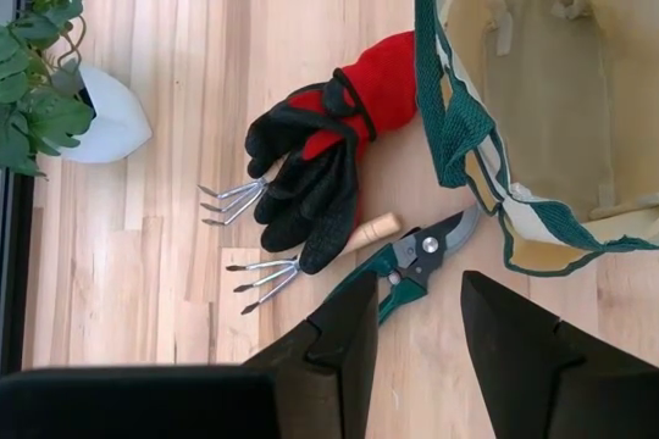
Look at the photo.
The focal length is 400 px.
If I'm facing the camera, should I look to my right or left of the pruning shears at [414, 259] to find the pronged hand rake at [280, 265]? right
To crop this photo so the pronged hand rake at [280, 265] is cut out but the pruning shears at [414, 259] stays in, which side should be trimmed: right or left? left
